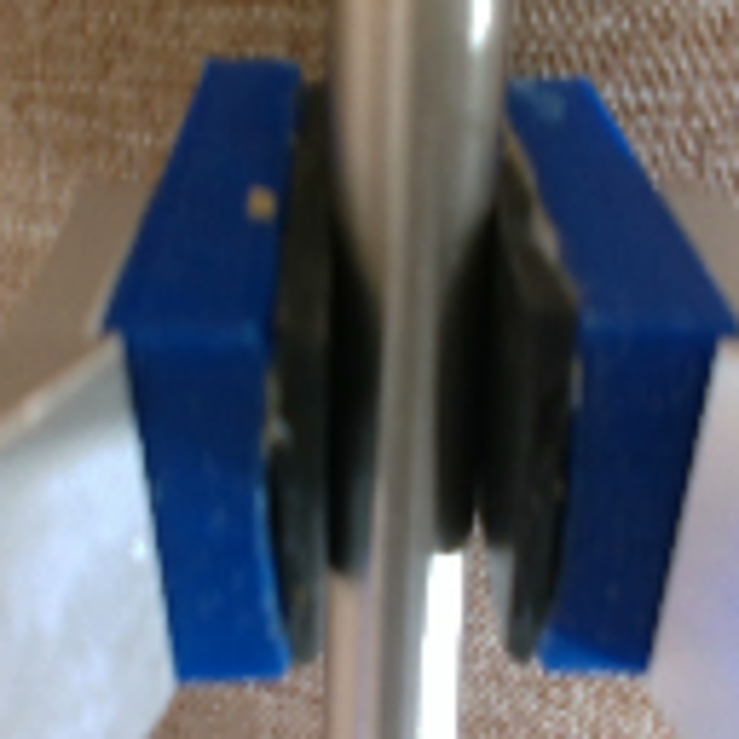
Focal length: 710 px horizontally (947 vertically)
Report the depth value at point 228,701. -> approximately 24.9 centimeters
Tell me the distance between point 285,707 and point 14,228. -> approximately 14.3 centimeters
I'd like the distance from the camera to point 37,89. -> approximately 19.5 centimeters
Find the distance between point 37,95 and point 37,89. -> approximately 0.1 centimeters
